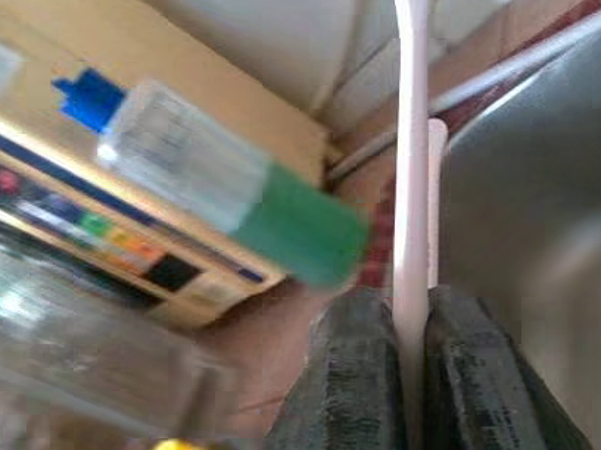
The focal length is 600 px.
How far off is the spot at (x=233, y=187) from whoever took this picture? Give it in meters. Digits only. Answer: 0.355
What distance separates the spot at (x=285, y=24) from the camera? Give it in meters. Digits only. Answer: 0.465
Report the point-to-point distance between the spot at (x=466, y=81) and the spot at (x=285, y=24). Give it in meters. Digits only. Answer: 0.155
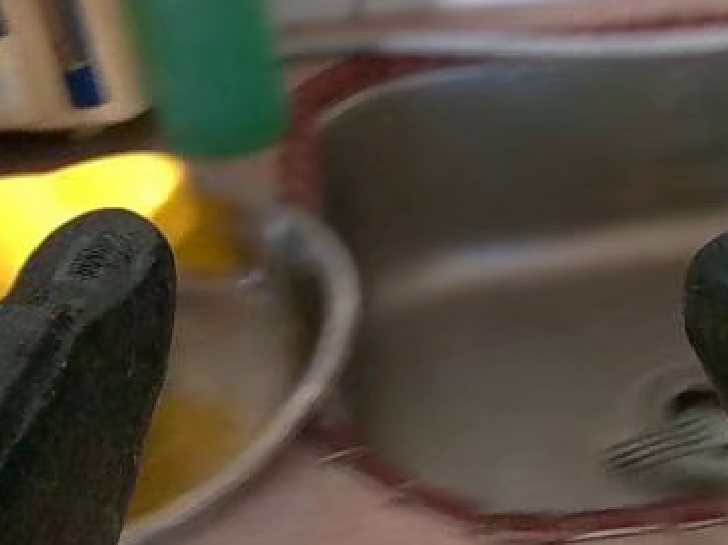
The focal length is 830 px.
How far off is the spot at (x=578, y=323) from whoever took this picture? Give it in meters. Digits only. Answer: 0.481
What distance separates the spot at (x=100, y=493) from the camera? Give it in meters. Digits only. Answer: 0.079
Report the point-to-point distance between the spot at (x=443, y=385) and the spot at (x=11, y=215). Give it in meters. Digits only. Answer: 0.270
